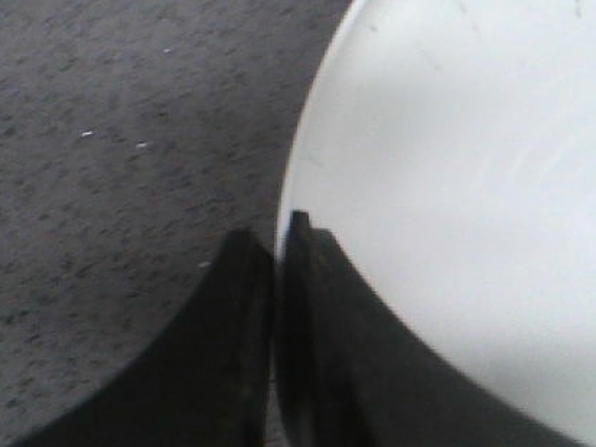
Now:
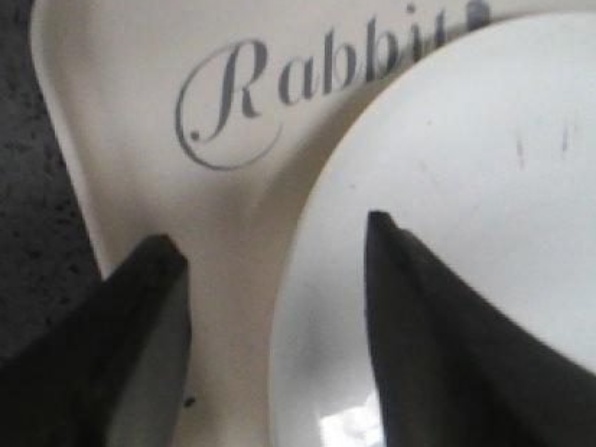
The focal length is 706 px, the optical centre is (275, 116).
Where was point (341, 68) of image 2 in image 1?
out of view
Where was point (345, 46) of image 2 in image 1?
out of view
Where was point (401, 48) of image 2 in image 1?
out of view
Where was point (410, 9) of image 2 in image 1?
out of view
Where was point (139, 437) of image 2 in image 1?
on the gripper
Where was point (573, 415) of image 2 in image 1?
on the gripper
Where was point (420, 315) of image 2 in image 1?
on the gripper
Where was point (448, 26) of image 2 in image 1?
out of view
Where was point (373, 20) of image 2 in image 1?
out of view
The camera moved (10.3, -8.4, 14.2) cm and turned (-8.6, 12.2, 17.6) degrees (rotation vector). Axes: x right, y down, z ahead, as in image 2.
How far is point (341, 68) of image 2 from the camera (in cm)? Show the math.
Same point in image 1: out of view, so can't triangulate
Depth ~ 19.6 cm
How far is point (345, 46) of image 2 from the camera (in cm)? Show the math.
Same point in image 1: out of view, so can't triangulate
Depth ~ 19.7 cm
